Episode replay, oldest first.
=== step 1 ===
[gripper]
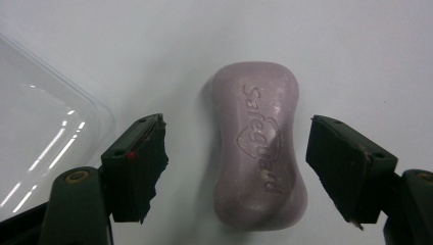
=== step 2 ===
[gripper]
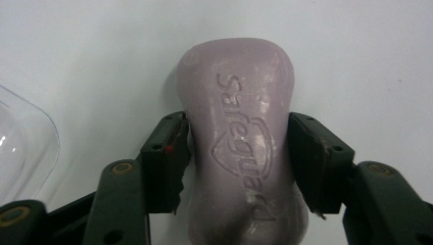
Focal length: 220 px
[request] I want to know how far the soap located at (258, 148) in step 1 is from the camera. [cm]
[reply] 11.2
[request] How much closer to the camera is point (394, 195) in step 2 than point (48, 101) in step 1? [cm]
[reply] 9.5
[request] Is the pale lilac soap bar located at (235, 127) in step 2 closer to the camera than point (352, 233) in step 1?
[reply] Yes.
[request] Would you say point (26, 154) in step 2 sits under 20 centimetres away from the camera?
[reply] Yes.
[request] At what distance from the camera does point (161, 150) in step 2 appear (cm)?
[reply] 6.8
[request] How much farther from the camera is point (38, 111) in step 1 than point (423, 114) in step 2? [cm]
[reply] 3.1
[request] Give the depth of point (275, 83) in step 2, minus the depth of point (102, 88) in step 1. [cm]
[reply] -7.3
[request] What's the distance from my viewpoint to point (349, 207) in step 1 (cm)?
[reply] 7.3
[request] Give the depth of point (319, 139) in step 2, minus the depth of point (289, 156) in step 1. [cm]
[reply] -4.2
